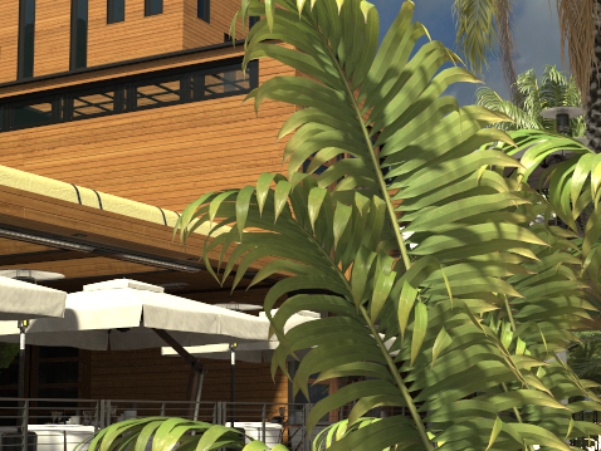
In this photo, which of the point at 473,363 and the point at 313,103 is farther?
the point at 313,103

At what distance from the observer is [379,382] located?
381 centimetres

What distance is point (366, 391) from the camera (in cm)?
385

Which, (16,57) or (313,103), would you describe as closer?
(313,103)

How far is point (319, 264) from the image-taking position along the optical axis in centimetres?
367

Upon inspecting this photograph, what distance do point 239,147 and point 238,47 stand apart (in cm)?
172

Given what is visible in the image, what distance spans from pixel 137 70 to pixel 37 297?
37.2 ft

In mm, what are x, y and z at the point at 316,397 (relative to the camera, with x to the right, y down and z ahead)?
(259, 2842, 18357)

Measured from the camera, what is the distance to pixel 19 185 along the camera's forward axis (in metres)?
13.7

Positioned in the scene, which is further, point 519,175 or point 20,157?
point 20,157

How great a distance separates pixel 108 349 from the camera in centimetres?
1946

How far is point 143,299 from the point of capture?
10.8 m

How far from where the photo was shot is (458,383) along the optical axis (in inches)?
144

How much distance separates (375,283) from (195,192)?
15.8m

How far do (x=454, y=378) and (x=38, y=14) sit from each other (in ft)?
101

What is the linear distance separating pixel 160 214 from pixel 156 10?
52.2 ft

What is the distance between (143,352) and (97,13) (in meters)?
15.2

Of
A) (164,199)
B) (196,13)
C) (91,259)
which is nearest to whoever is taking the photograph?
(91,259)

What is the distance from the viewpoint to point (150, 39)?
101 ft

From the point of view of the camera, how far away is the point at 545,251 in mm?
6042

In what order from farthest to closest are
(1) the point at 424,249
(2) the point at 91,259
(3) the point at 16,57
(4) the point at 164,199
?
1. (3) the point at 16,57
2. (4) the point at 164,199
3. (2) the point at 91,259
4. (1) the point at 424,249

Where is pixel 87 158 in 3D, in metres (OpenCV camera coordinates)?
(-3.74, -1.16, 20.35)

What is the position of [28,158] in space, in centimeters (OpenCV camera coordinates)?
(-492, -119, 2106)
